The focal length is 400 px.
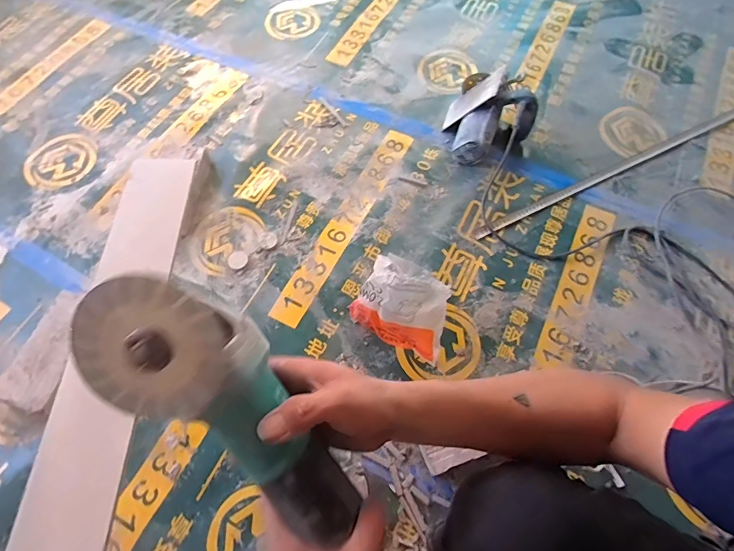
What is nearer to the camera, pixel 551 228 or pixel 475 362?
pixel 475 362

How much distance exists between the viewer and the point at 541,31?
1.149 metres

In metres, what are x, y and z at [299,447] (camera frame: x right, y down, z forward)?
(-0.052, 0.132, 0.310)

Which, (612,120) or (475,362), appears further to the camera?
(612,120)

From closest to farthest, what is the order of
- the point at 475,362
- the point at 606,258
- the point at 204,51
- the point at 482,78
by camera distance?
1. the point at 475,362
2. the point at 606,258
3. the point at 482,78
4. the point at 204,51

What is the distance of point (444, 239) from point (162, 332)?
68.9 cm

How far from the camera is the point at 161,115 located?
1033 millimetres

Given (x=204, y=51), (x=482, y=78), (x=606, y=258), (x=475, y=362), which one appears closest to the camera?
(x=475, y=362)

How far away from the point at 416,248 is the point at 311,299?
0.812ft

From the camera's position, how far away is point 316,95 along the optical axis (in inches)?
41.42

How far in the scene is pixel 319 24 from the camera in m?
1.185

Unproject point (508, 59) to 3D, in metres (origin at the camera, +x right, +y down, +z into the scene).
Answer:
(0.391, -0.600, 1.120)

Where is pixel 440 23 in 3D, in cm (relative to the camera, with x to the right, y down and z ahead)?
(21.4, -73.4, 117.4)

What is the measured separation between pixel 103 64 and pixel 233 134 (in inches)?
18.85

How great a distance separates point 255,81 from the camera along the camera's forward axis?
1.085m

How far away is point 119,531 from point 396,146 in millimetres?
920

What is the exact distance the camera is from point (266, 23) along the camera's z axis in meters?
1.181

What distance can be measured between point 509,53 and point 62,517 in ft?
4.372

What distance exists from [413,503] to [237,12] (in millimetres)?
1359

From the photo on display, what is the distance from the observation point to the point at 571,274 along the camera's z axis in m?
0.845

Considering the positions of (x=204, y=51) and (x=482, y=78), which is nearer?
(x=482, y=78)

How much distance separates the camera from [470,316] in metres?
0.797

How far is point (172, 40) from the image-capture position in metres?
1.162
